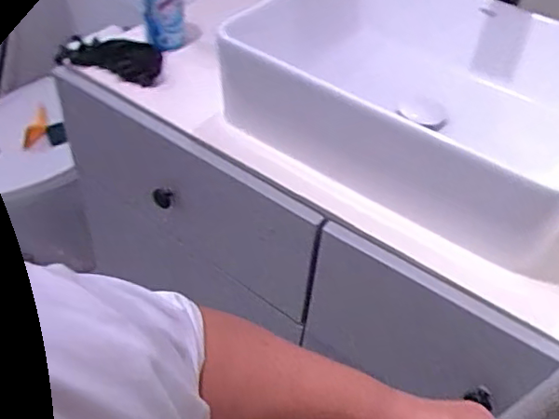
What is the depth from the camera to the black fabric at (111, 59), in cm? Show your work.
Edges: (59, 46), (160, 72)
Actual size across the view ≈ 16.8 cm
Size in pixels = √((160 - 59)² + (72 - 46)²) = 104 px
Focal length ≈ 600 px
Depth = focal length × actual size / size in pixels = 600 × 16.8 / 104 = 96.9 cm
